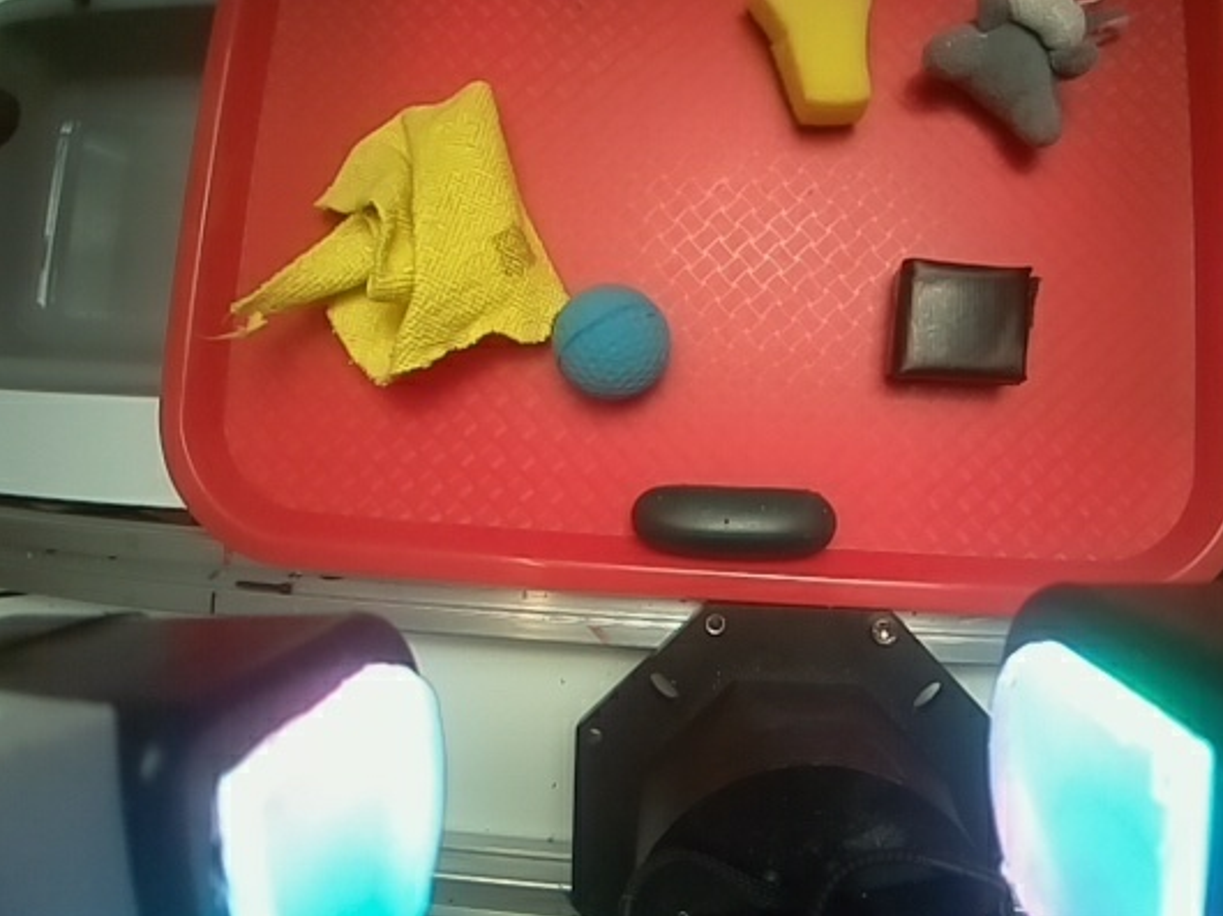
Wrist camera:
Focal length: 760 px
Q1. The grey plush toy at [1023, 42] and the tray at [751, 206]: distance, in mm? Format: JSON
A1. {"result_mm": 118}

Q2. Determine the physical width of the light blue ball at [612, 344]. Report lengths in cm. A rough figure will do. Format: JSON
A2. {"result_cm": 4}

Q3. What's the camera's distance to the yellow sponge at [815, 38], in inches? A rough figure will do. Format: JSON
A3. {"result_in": 11}

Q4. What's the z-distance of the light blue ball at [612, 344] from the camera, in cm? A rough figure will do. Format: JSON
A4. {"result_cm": 25}

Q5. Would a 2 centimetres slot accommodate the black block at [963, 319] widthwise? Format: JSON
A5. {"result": false}

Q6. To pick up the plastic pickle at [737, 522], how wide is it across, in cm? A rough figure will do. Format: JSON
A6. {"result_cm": 2}

